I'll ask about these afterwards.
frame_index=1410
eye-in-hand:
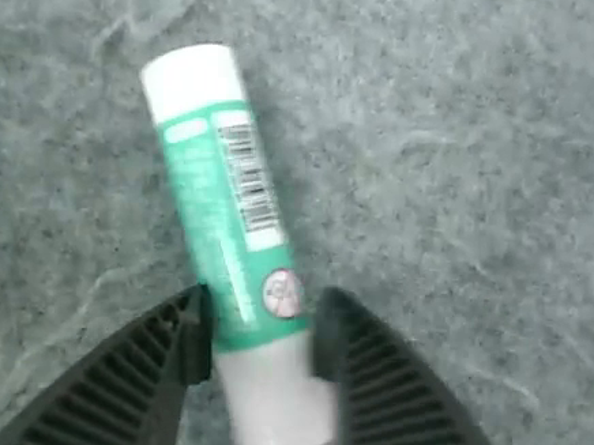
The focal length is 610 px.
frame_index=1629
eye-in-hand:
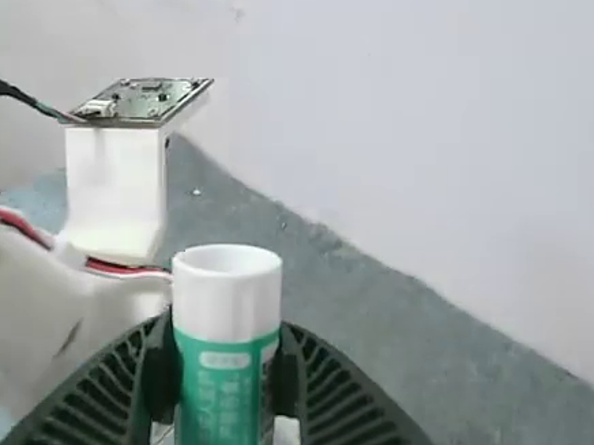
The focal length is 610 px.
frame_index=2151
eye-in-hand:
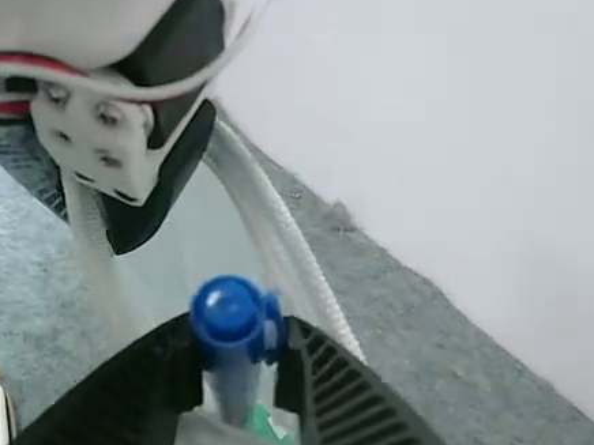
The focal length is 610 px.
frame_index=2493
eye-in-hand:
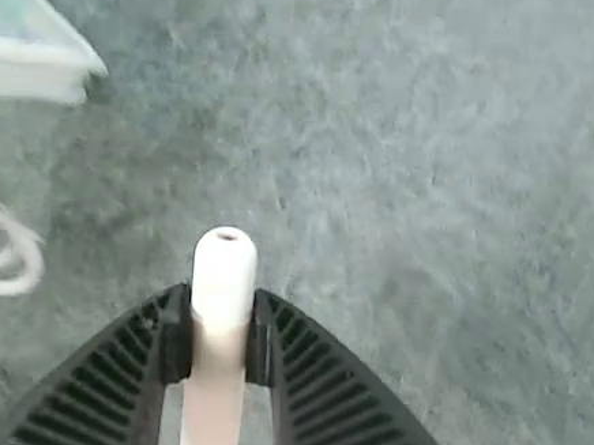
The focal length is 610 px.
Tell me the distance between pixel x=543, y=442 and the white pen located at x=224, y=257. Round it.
0.22 m
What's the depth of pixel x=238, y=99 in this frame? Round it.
0.30 m
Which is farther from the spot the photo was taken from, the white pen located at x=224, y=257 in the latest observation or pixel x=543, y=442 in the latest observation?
pixel x=543, y=442 in the latest observation
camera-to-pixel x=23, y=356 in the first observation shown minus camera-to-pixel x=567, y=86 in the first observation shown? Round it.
-0.03 m
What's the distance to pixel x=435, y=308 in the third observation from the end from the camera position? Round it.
0.52 m
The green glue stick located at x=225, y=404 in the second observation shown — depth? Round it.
0.11 m
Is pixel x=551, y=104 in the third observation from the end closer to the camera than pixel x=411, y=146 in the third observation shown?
yes
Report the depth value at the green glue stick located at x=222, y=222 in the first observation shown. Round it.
0.12 m
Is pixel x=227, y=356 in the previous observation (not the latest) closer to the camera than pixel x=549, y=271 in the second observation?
yes
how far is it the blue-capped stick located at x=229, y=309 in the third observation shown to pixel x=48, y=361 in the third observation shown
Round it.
0.23 m
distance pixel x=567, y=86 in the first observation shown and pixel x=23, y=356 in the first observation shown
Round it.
0.14 m
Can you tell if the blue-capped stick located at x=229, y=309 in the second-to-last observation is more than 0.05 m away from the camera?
yes
